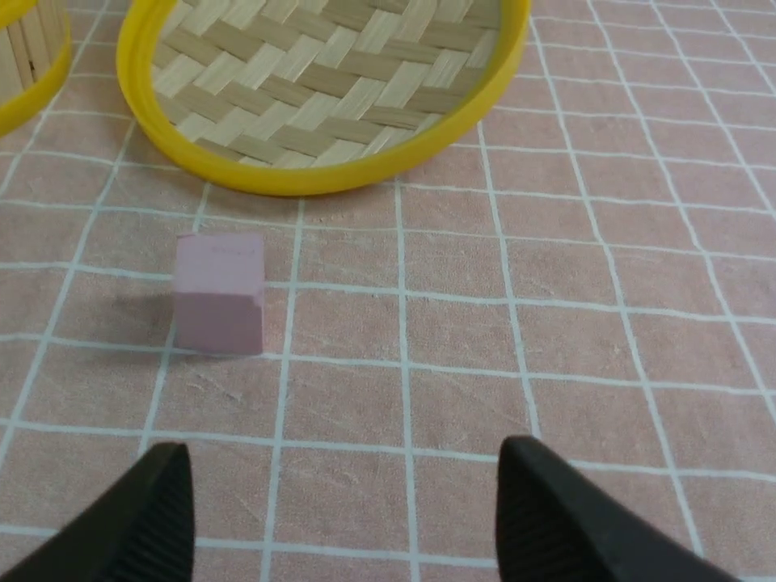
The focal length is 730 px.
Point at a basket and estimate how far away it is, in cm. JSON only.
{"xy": [300, 95], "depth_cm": 40.3}
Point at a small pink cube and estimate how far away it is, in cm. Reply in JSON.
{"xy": [221, 263], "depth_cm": 28.3}
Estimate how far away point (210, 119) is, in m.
0.40
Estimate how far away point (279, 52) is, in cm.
42.4
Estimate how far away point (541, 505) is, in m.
0.10
